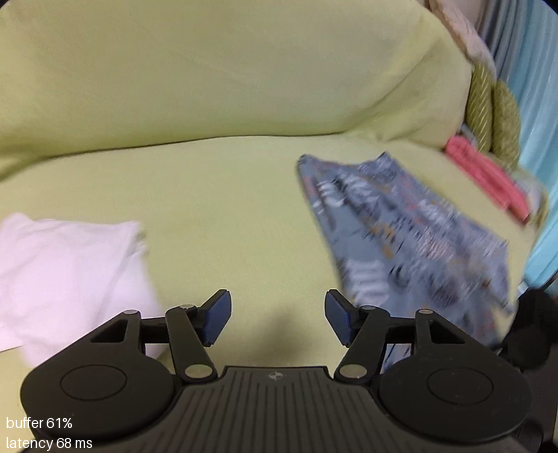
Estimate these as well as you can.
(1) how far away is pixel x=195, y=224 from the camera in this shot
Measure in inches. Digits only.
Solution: 11.7
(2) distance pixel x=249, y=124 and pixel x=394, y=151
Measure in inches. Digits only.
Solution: 17.4
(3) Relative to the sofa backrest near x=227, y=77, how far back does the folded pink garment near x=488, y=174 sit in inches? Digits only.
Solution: 12.3
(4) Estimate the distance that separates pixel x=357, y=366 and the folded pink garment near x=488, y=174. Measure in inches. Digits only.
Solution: 39.8
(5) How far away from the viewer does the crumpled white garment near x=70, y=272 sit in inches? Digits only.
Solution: 7.2
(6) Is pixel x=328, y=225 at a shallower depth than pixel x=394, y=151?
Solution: yes
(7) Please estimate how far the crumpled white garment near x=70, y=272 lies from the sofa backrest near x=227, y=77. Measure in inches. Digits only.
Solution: 15.2
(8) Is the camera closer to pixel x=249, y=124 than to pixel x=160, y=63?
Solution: no
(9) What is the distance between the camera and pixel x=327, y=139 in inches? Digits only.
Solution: 23.8
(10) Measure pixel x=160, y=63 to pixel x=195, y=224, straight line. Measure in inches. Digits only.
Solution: 11.3
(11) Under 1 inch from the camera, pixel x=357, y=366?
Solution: no
